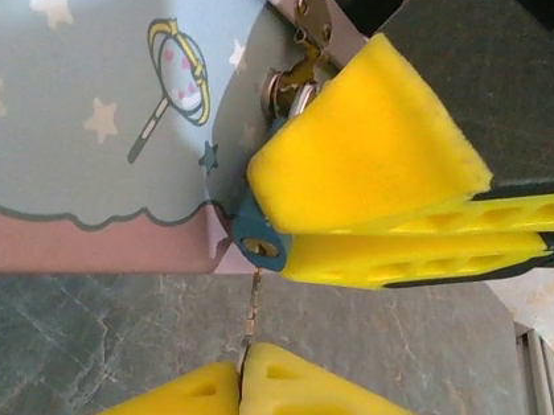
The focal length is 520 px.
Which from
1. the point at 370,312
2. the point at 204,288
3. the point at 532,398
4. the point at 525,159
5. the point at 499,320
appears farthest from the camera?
the point at 499,320

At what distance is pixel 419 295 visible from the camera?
494 mm

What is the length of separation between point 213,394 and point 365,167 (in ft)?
0.133

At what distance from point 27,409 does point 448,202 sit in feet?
0.496

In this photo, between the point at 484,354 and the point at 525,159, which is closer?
the point at 525,159

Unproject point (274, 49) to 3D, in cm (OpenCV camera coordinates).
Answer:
(-0.1, -3.4, 11.0)

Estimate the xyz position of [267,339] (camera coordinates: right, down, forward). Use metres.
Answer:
(-0.005, 0.070, 0.281)

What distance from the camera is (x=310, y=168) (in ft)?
0.280

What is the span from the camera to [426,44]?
0.266ft

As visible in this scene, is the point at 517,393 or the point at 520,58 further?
the point at 517,393

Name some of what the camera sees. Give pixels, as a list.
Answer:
- tin (16, 64)

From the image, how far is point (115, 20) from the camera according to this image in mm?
71

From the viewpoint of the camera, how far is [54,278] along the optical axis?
0.201 meters

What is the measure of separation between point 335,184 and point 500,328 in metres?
0.606

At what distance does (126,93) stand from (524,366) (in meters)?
0.677

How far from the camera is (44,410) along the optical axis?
0.549 feet

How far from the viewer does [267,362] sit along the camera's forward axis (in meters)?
0.080

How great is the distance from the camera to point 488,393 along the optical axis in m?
0.468
